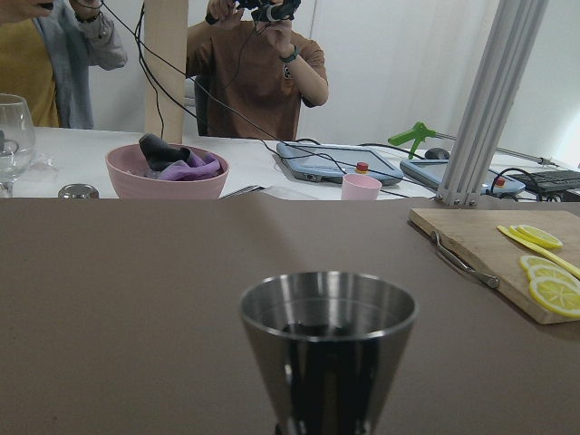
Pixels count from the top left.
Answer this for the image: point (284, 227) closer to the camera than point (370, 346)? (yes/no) no
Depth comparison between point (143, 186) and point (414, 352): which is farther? point (143, 186)
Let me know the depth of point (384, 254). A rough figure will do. 0.50 meters
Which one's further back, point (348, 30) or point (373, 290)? point (348, 30)
